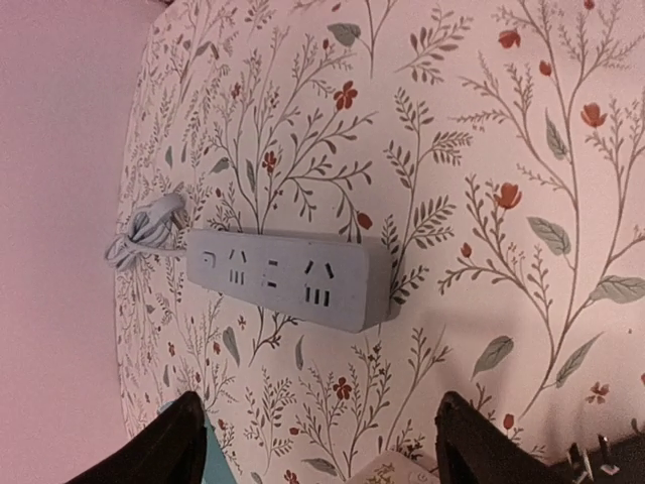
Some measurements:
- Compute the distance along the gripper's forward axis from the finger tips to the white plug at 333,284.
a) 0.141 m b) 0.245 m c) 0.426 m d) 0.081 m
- d)
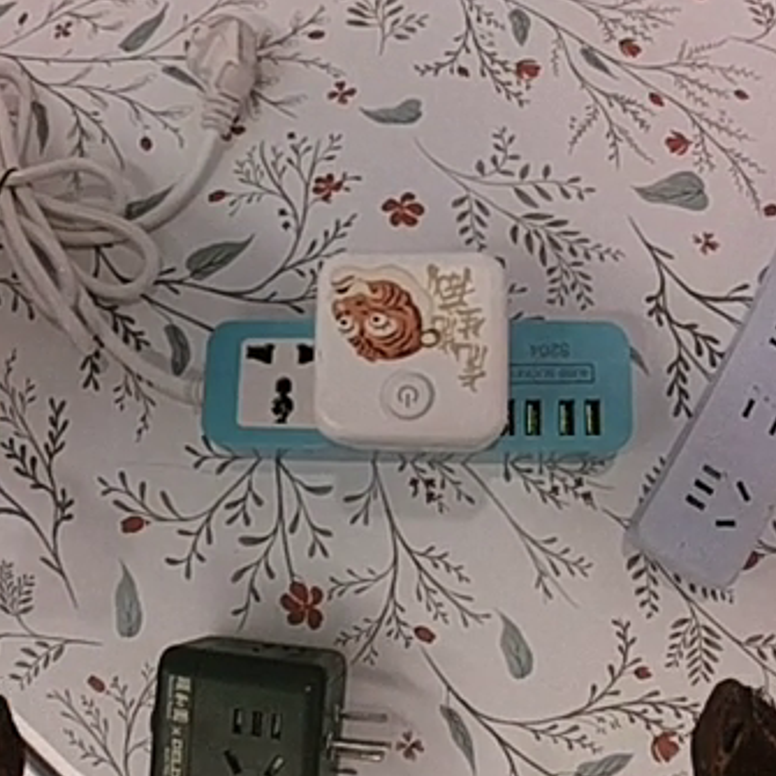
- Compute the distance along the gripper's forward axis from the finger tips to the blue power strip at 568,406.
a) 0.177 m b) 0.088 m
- a)
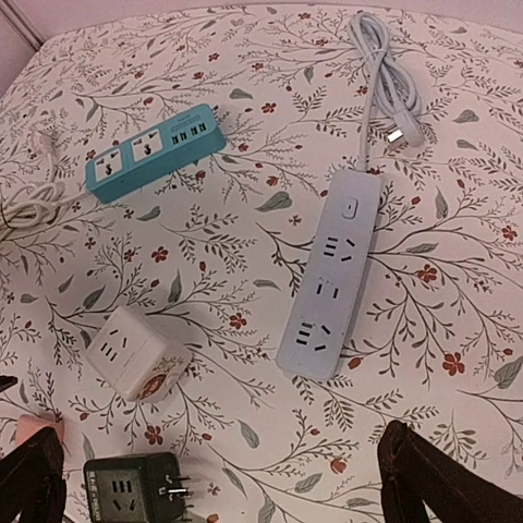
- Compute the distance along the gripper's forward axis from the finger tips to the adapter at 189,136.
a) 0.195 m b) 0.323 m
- b)
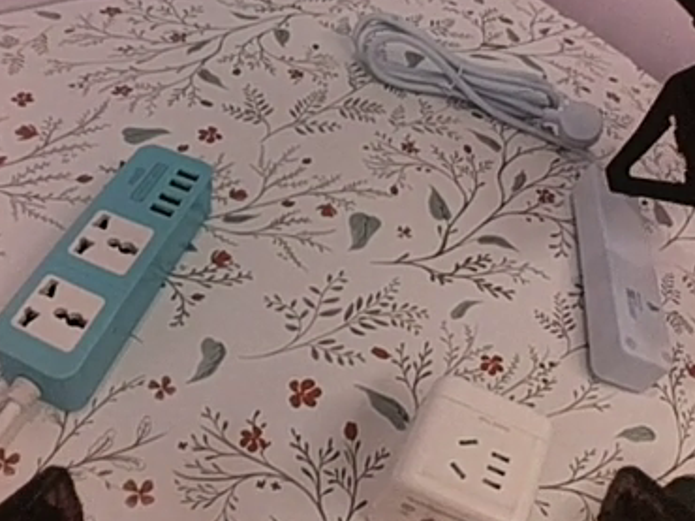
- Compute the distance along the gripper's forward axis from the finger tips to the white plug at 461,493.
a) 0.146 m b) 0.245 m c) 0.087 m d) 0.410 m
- c)
